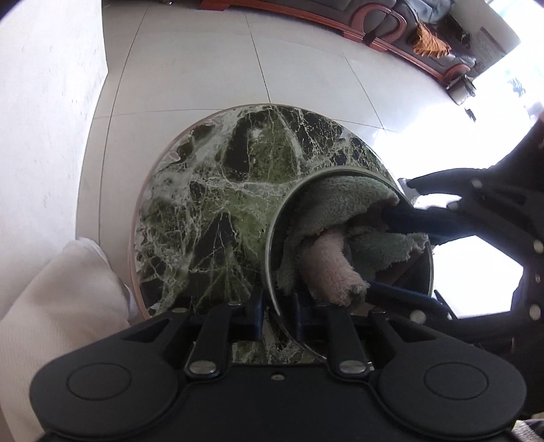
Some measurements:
Query: What is the distance between the camera and the spot at pixel [412, 103], in cm? A rough figure will do. Tell me briefly.
Result: About 144 cm from the camera.
Query: Please report the distance between the lens and the spot at pixel [182, 280]. Report lengths in cm. A rough figure will do. Tell me briefly.
Result: 17 cm.
Query: How far away from the viewer does the spot at pixel [360, 88] sit, in cm? A rough figure will do. Tell me briefly.
Result: It's 123 cm away.
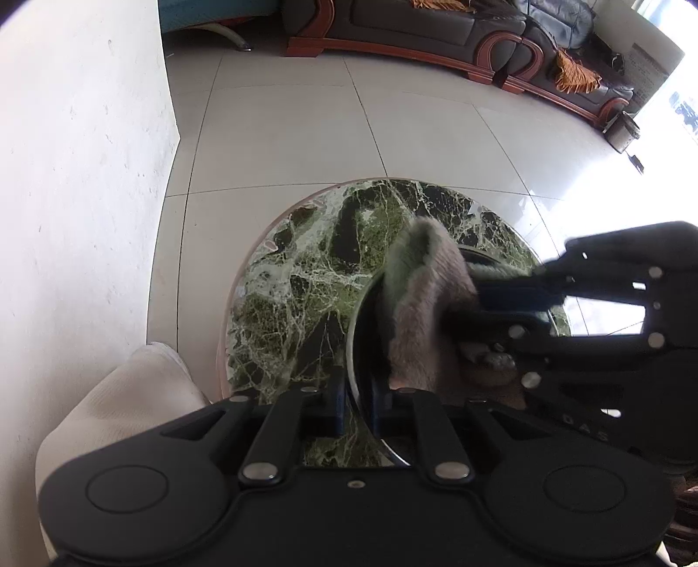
Query: What is the distance between the camera and the spot at pixel [564, 400], in cm? A rough figure will do. Tell me briefly.
Result: About 10 cm from the camera.
Query: Please report the distance between the lens and the spot at pixel [118, 237]. Report lengths in cm. A rough figure will do. Tell me briefly.
Result: 52 cm.
Query: How far away from the viewer does the spot at pixel [446, 155] sit, in cm? A rough figure will do. Tell me briefly.
Result: It's 112 cm away.
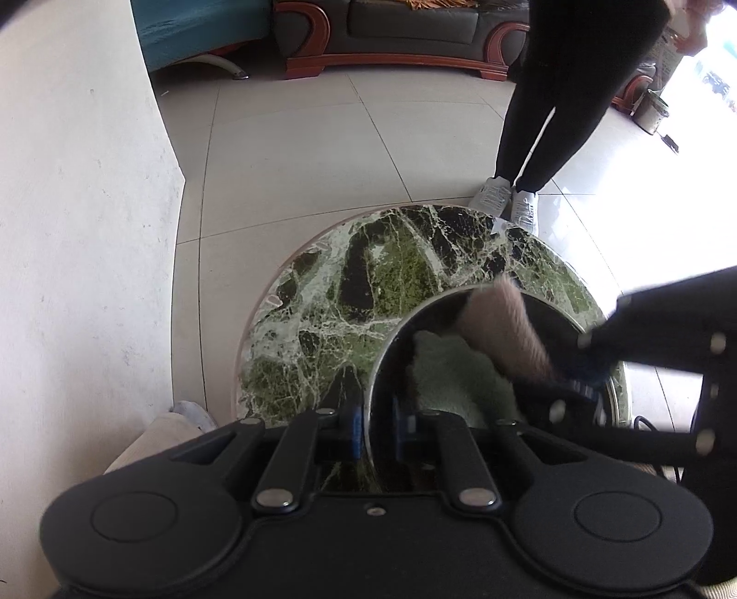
Query: What is the distance between the camera and the spot at pixel [107, 215], in cm? A rough figure will do. Tell me briefly.
Result: About 46 cm from the camera.
Query: Please report the distance between the lens and the spot at pixel [283, 231]. Report lengths in cm. A rough figure will do. Tell me briefly.
Result: 90 cm.
Query: How far away from the viewer does the spot at pixel [324, 400] sit, in cm? A rough figure will do. Tell me briefly.
Result: It's 20 cm away.
